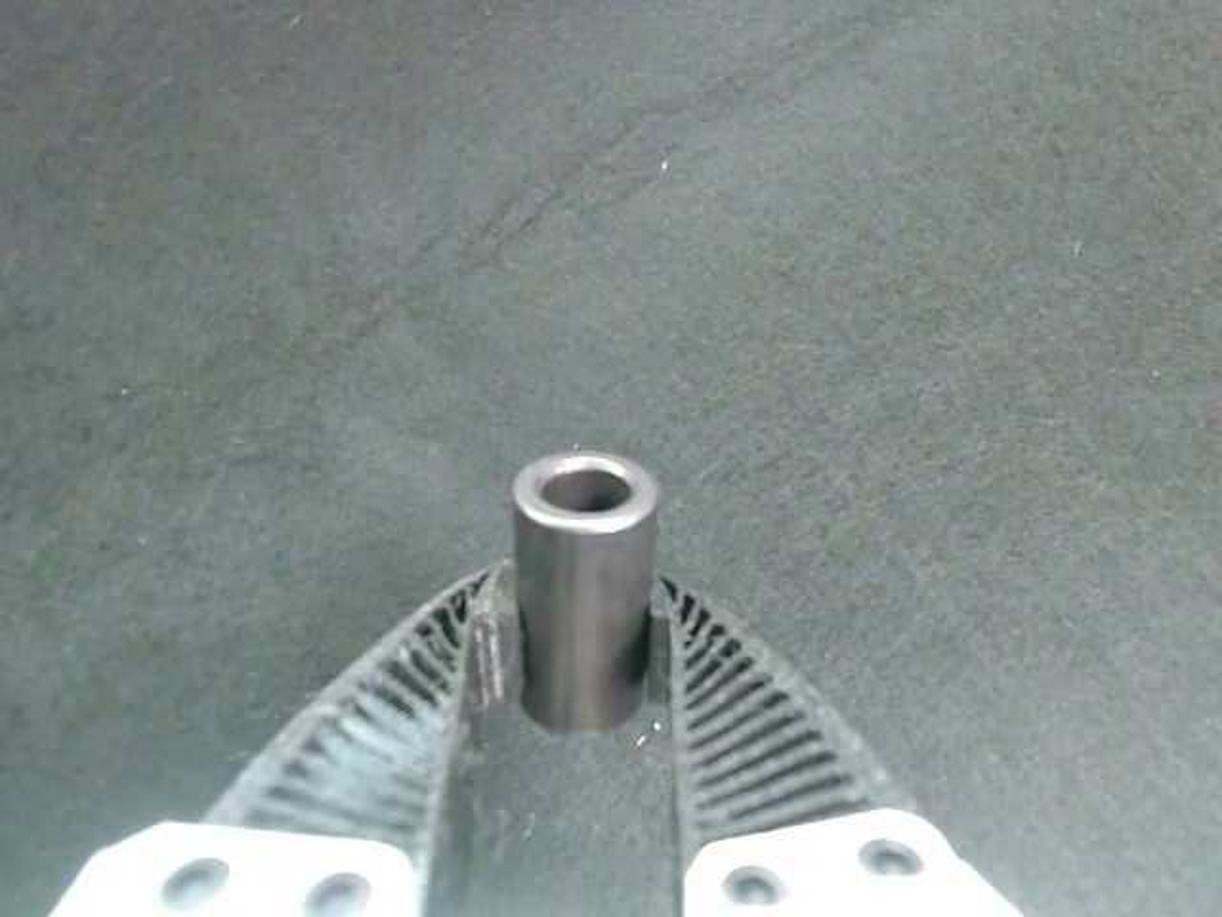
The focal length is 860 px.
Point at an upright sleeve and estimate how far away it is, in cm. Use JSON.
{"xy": [587, 543], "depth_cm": 10.8}
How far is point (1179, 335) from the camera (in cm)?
18.9
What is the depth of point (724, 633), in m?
0.113
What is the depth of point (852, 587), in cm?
17.1
